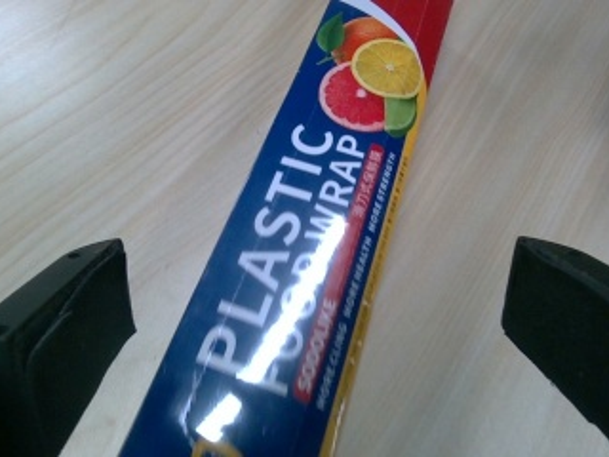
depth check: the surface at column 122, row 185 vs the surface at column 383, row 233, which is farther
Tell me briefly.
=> Farther: the surface at column 122, row 185
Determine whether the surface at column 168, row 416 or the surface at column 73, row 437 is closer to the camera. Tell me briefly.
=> The surface at column 168, row 416, it seems.
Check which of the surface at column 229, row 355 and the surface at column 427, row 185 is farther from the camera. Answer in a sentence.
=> The surface at column 427, row 185 is further.
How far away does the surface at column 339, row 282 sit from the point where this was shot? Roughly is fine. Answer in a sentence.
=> The surface at column 339, row 282 sits about 0.12 metres away.
